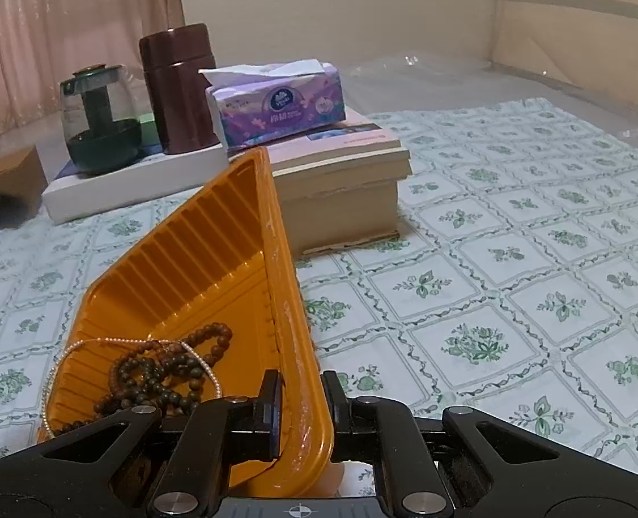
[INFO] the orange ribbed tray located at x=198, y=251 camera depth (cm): 31
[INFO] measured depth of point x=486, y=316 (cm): 33
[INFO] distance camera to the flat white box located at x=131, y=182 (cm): 58
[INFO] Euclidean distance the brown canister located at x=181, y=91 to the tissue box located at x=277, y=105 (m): 0.23
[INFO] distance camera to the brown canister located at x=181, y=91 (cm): 56
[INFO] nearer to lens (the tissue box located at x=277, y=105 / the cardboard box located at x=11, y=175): tissue box
